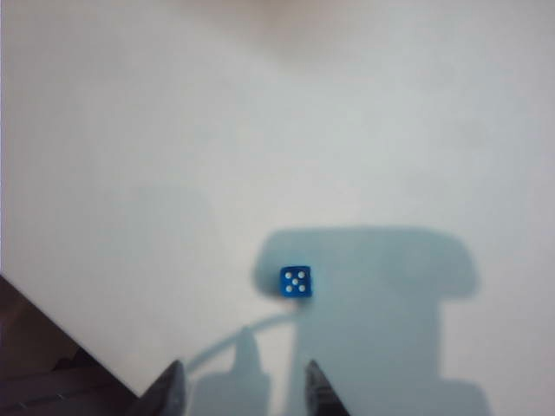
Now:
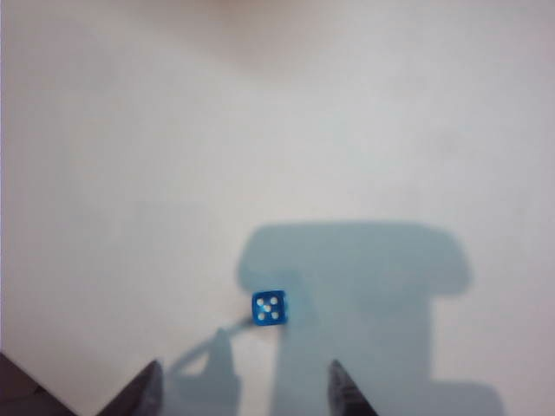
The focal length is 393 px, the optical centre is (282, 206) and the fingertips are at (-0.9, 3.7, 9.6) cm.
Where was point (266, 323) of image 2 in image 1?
[293, 295]
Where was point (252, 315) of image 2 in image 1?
[280, 288]
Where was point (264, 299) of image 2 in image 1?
[292, 273]
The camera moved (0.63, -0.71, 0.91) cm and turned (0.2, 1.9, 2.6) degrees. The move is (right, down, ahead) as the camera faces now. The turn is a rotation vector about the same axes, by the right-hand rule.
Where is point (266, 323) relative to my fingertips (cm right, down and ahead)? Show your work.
In image 1: (293, 295)
Lens distortion: small
Corrected for the turn = (293, 295) rotated by (-0.2, -1.9, -2.6) degrees = (284, 296)
Shift in y = 296 - 323 = -27 px
Pixels from centre = 296 - 206 = 90 px
Depth = (focal length * move down - pixels from centre * move ahead) / shift = (393 * (-0.71) - 90 * 0.91) / (-27) = (-279.03 - 81.9) / (-27) = -360.93 / (-27) = 13.4 cm
Right of the camera = (x - centre x) * depth / focal length = (266 - 282) * 13.4 / 393 = -0.5 cm
Down from the camera = (y - centre y) * depth / focal length = (323 - 206) * 13.4 / 393 = 4.0 cm
From the fingertips = (right, down, depth) - fingertips = (-0.5, 4.0, 13.4) - (-0.9, 3.7, 9.6) = (0.4, 0.3, 3.8) cm
Between the fingers? no
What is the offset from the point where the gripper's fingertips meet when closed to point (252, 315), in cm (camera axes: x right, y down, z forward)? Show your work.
In image 1: (280, 288)
Lens distortion: small
Corrected for the turn = (280, 288) rotated by (-0.2, -1.9, -2.6) degrees = (271, 290)
Shift in y = 290 - 315 = -25 px
Pixels from centre = 290 - 206 = 84 px
Depth = (focal length * move down - pixels from centre * move ahead) / shift = (393 * (-0.71) - 84 * 0.91) / (-25) = (-279.03 - 76.44) / (-25) = -355.47 / (-25) = 14.2 cm
Right of the camera = (x - centre x) * depth / focal length = (252 - 282) * 14.2 / 393 = -1.1 cm
Down from the camera = (y - centre y) * depth / focal length = (315 - 206) * 14.2 / 393 = 3.9 cm
From the fingertips = (right, down, depth) - fingertips = (-1.1, 3.9, 14.2) - (-0.9, 3.7, 9.6) = (-0.2, 0.2, 4.6) cm
Between the fingers? no
